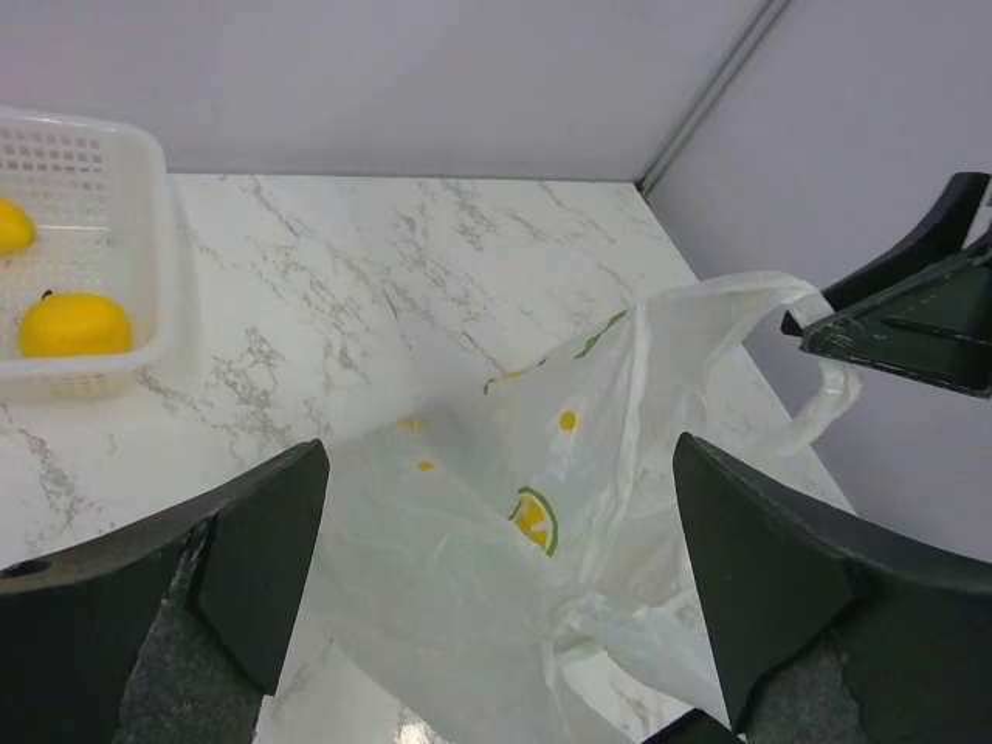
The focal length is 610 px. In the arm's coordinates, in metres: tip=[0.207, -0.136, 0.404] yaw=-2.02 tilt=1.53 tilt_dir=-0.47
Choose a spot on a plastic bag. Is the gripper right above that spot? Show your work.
Plastic bag: pixel (501, 535)
Spot straight below the gripper: (300, 703)
Offset right in the picture: about 0.076 m
Offset up in the picture: about 0.063 m
Picture right, in the arm's axes = (cos(yaw), sin(yaw)) = (cos(-2.02), sin(-2.02)) = (-0.434, -0.901)
Picture up, in the arm's axes = (-sin(yaw), cos(yaw)) = (0.901, -0.434)
Move = offset right * picture right + offset up * picture up = 0.076 * (-0.434, -0.901) + 0.063 * (0.901, -0.434) = (0.024, -0.096) m
New position = tip + move = (0.207, -0.136) + (0.024, -0.096) = (0.231, -0.232) m
Distance to move = sqrt(0.024^2 + (-0.096)^2) = 0.099 m
Lined up (within 0.02 m)? 0.099 >= 0.02, so no
